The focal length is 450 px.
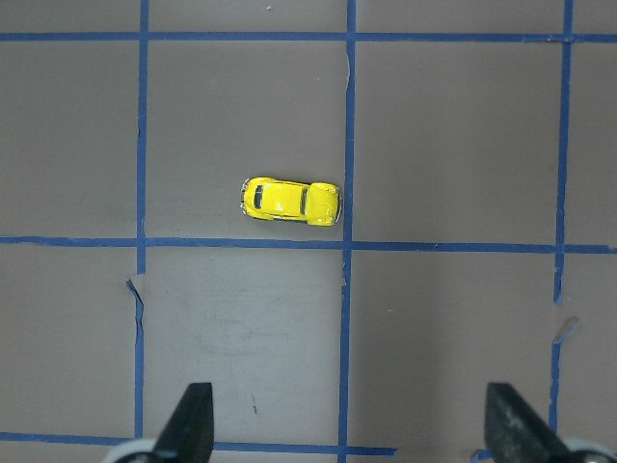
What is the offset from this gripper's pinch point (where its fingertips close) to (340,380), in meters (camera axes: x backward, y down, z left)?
(-0.359, 0.116, -0.021)

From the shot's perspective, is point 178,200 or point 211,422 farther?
point 178,200

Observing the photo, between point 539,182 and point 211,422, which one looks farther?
point 539,182

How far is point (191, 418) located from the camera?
4.84 inches

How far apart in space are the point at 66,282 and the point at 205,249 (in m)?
0.171

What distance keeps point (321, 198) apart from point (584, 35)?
0.351m

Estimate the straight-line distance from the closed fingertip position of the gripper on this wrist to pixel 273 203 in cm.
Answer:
34.9

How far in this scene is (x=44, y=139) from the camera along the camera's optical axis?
522 mm

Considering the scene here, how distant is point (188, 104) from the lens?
517 mm

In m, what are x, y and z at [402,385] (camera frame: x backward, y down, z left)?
(-0.518, 0.180, -0.104)

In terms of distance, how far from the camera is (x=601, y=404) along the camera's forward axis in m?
0.512

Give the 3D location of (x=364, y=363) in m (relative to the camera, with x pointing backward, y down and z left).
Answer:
(-0.518, 0.154, -0.060)

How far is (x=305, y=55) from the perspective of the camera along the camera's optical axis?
511 millimetres

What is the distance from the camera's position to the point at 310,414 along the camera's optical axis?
521mm

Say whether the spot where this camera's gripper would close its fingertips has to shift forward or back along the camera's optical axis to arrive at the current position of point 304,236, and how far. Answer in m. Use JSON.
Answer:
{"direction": "forward", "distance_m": 0.357}

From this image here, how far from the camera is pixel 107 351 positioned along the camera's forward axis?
1.726ft

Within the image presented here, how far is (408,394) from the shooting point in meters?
0.518

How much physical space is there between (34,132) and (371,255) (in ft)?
1.381

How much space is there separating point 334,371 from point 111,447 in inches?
11.06

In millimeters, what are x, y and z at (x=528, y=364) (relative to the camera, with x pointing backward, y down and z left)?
(-513, 154, -249)

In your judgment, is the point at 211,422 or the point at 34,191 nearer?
the point at 211,422

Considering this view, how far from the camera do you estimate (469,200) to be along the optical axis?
510 millimetres

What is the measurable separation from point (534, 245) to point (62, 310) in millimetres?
556

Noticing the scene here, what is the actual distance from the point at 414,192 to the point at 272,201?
0.533ft

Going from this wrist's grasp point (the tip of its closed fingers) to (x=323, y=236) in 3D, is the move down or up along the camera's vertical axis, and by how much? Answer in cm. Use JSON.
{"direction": "up", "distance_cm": 5.1}
